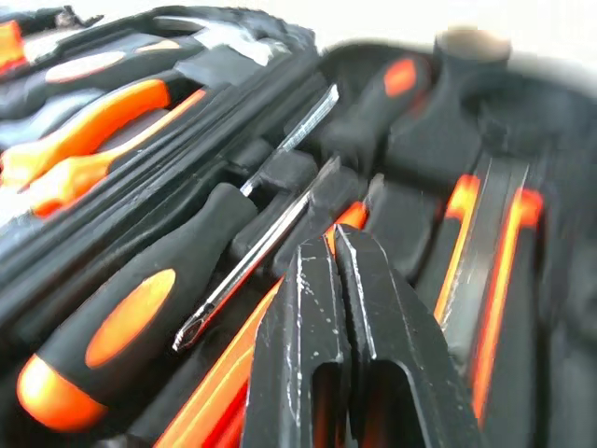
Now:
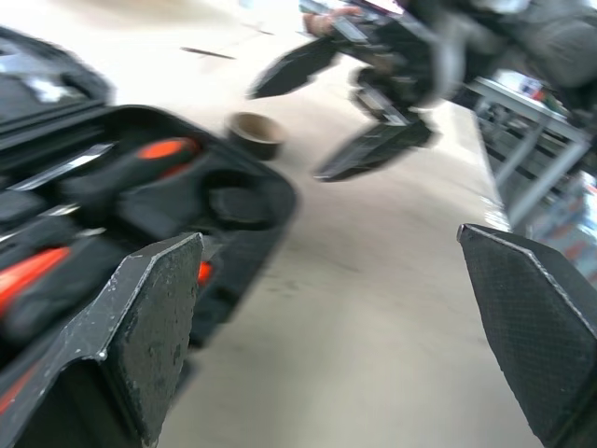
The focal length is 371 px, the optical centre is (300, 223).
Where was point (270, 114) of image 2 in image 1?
[468, 22]
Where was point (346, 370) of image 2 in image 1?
out of view
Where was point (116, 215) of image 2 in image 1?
[388, 159]
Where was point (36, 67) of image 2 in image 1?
[236, 33]
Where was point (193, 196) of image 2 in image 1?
[462, 121]
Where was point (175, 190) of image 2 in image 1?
[439, 118]
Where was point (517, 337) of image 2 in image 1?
on the gripper
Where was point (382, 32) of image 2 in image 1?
out of view
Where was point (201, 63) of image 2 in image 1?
out of view
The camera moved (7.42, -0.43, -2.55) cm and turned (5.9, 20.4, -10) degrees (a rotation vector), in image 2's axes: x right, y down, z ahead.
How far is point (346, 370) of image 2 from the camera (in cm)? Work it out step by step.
Same point in image 1: out of view, so can't triangulate
Depth by eye ≈ 17.9 cm
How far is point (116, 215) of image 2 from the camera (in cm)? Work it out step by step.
Same point in image 1: (388, 159)
Lens distortion: small
Corrected for the turn = (388, 159) rotated by (-5.9, -20.4, 10) degrees = (261, 203)
Shift in x = 261 - 116 = 145 px
Pixels from centre = 261 - 300 = -39 px
Depth = (focal length * move right - pixels from centre * move ahead) / shift = (371 * 7.42 - (-39) * (-2.55)) / 145 = (2752.82 - 99.45) / 145 = 2653.37 / 145 = 18.3 cm
